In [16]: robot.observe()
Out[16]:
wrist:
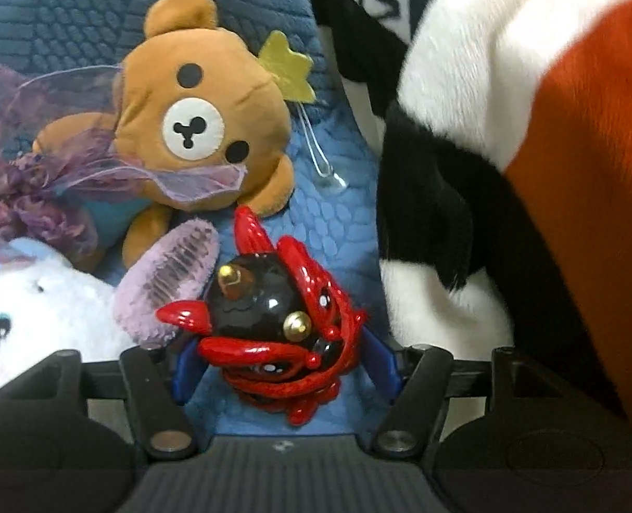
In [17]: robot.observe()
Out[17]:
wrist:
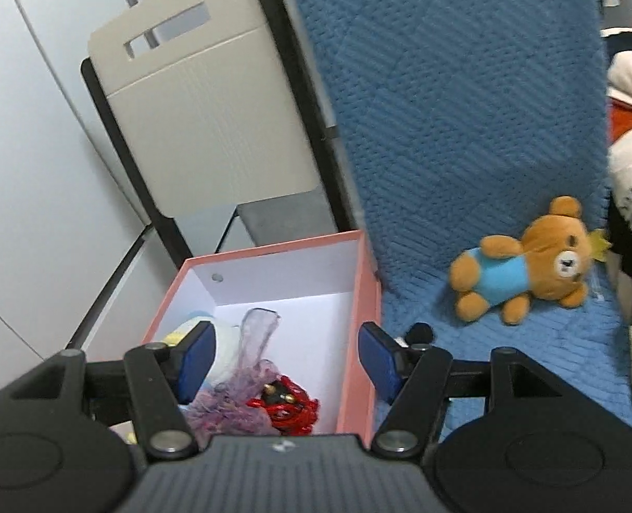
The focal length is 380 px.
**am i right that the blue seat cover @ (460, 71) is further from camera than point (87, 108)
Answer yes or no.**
No

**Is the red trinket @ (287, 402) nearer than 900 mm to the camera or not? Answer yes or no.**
Yes

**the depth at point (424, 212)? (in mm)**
487 mm

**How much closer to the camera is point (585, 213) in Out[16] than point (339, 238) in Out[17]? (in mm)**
454 mm

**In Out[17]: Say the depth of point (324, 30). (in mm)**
370 mm

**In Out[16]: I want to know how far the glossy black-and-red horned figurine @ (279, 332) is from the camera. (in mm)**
107 mm

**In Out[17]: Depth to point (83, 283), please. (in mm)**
589 mm

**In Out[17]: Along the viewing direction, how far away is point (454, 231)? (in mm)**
498 mm

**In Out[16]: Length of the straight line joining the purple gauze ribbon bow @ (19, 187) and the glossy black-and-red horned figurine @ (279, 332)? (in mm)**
178 mm

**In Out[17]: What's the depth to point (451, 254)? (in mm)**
522 mm

